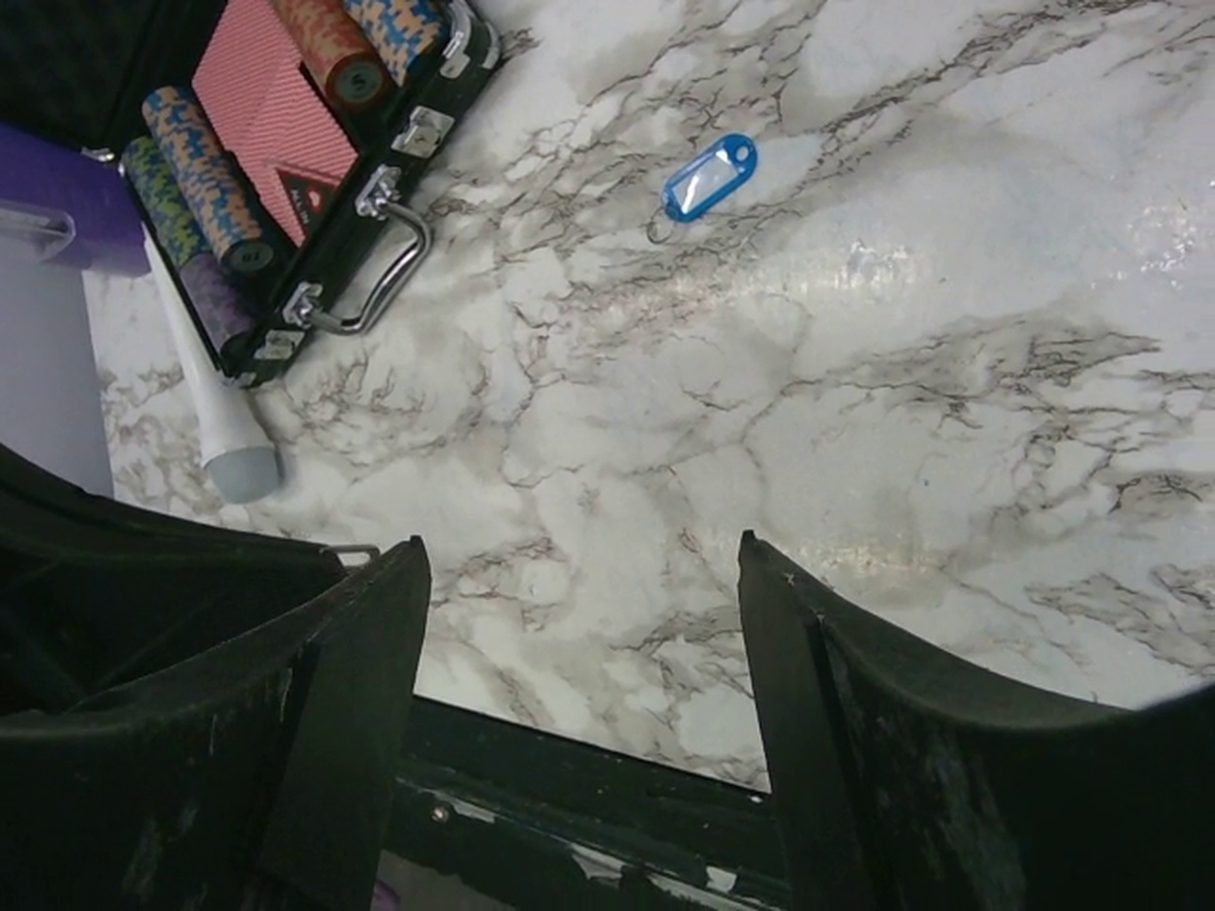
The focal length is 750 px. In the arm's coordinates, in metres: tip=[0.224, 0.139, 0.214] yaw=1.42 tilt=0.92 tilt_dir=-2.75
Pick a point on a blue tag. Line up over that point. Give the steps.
Blue tag: at (728, 162)
Where the gripper would land: (868, 456)
Offset right in the image ~ -0.063 m
Offset up in the image ~ 0.128 m
Image right, in the arm's axes = (cos(yaw), sin(yaw)) = (cos(1.42), sin(1.42)) = (0.150, 0.989)
Image up, in the arm's axes = (-sin(yaw), cos(yaw)) = (-0.989, 0.150)
Move = offset right * image right + offset up * image up = -0.063 * (0.150, 0.989) + 0.128 * (-0.989, 0.150) = (-0.136, -0.043) m
New position = tip + move = (0.224, 0.139) + (-0.136, -0.043) = (0.088, 0.096) m
Distance to move = sqrt((-0.136)**2 + (-0.043)**2) = 0.143 m
Lined up to begin with (within 0.02 m)? 0.143 >= 0.02, so no
